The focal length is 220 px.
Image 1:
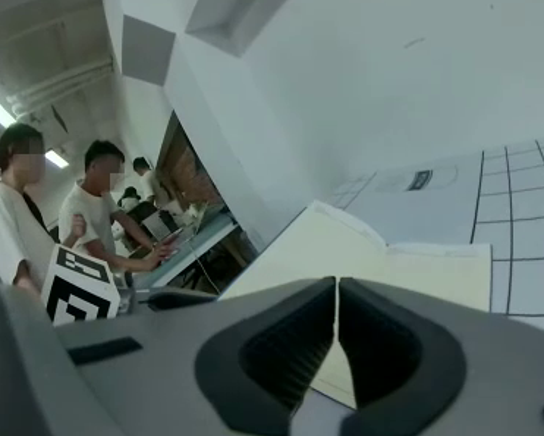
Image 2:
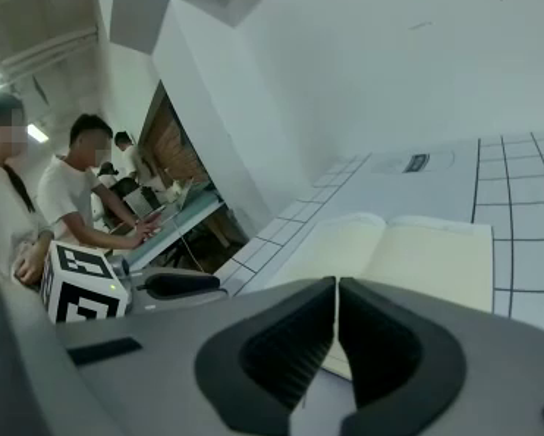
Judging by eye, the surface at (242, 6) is 56 cm from the camera.
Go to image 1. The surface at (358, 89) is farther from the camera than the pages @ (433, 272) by 25 cm.
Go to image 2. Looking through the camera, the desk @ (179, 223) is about 114 cm away.
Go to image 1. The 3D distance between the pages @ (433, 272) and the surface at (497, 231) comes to 11 cm.
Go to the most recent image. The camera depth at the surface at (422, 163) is 39 cm.
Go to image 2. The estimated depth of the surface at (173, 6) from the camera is 53 cm.
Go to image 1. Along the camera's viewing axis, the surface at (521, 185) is 19 cm out.
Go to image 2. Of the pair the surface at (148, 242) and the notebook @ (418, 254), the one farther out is the surface at (148, 242).
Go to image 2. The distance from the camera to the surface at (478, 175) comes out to 26 cm.
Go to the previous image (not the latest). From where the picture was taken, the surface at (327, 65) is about 49 cm away.
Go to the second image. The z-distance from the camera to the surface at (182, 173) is 219 cm.
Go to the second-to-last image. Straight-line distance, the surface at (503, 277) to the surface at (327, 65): 60 cm.
